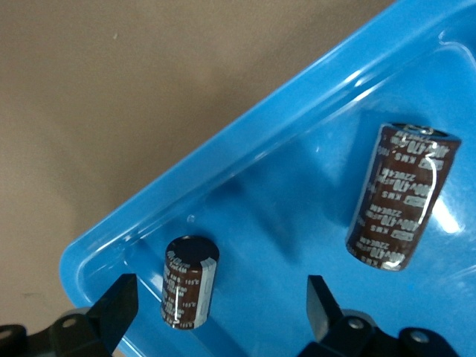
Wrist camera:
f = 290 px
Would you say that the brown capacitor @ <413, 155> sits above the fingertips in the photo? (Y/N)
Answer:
Y
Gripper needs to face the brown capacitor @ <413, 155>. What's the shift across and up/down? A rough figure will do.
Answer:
right: 76mm and up: 77mm
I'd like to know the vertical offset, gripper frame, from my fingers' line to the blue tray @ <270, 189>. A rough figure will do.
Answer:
up: 59mm
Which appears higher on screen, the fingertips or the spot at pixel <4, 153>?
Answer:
the spot at pixel <4, 153>
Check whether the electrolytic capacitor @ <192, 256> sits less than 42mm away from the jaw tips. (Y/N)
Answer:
Y
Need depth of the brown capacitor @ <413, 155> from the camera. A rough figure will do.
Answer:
109mm
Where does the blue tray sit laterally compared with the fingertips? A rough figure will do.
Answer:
right: 26mm
